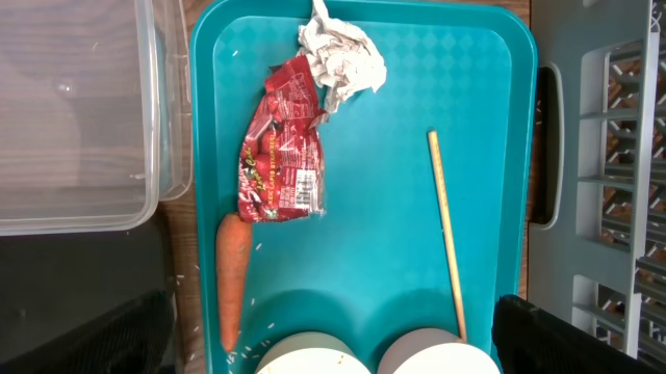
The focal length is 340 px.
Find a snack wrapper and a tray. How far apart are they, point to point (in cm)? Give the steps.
Snack wrapper: pixel (281, 162), depth ≈ 28.0 cm
Tray: pixel (348, 276), depth ≈ 32.5 cm
Gap across the image ≈ 12.1 cm
Depth gap = 32.5 - 28.0 = 4.5 cm
Total distance = sqrt(gap across the image^2 + depth gap^2) = sqrt(12.1^2 + 4.5^2) = 12.9 cm
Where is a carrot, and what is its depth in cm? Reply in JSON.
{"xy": [234, 232], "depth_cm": 27.7}
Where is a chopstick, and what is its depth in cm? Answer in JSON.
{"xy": [433, 140], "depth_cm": 31.6}
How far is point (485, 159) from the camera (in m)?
0.328
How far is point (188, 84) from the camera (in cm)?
27.3
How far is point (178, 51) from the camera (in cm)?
27.2
